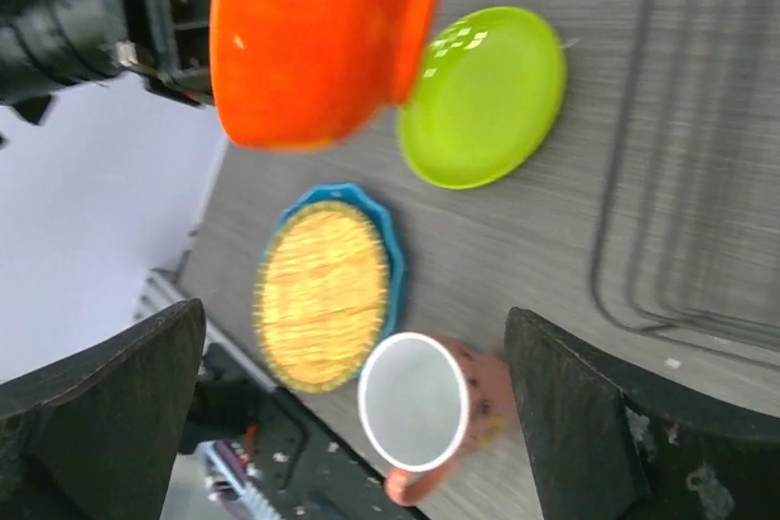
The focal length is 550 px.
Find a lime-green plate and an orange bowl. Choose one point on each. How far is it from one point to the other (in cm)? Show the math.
Lime-green plate: at (478, 95), depth ~ 45.2 cm
Orange bowl: at (309, 39), depth ~ 16.3 cm
Difference across the image ~ 13.2 cm
Depth difference = 45.2 - 16.3 = 28.9 cm
Distance = sqrt(difference across the image**2 + depth difference**2) = sqrt(13.2**2 + 28.9**2) = 31.8 cm
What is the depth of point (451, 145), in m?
0.461
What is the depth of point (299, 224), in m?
0.546
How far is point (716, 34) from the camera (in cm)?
34.0
